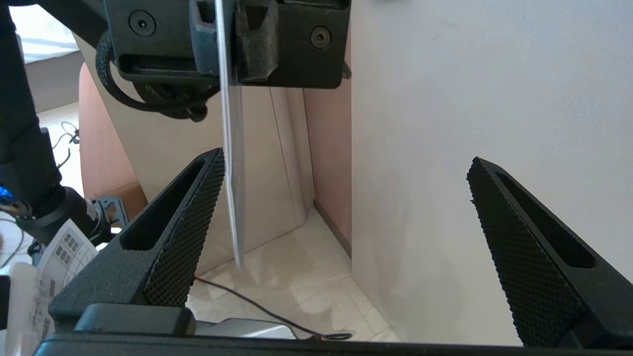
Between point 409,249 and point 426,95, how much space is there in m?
0.290

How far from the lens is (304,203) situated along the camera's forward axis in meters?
1.094

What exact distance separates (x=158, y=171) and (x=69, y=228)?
1.613 ft

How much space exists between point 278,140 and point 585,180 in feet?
2.380

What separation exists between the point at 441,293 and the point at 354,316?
0.397 meters

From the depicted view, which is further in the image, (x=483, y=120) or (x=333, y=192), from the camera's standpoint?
(x=333, y=192)

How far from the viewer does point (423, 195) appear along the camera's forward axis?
18.25 inches

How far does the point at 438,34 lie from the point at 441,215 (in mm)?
238

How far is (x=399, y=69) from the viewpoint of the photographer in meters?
0.409

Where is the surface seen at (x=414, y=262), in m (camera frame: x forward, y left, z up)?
(0.561, -0.166, -0.149)

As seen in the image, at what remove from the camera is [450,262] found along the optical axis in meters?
0.467

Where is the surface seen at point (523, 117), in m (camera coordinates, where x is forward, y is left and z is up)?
(0.279, -0.179, 0.054)

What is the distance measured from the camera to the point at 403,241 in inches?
22.25

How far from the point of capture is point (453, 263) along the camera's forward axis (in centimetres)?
46.4

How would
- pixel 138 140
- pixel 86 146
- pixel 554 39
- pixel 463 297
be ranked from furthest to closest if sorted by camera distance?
pixel 86 146, pixel 138 140, pixel 463 297, pixel 554 39

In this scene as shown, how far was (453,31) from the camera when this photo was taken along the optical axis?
1.017ft

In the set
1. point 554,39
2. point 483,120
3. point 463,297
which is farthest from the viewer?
point 463,297

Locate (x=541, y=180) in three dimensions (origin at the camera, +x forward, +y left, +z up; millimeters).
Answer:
(287, -201, -2)

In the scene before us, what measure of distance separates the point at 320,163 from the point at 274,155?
0.453ft

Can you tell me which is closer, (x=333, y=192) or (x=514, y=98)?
(x=514, y=98)

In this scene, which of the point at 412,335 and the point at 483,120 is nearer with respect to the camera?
the point at 483,120

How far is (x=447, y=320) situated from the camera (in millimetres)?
541

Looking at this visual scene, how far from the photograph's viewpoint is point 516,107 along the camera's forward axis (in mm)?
281
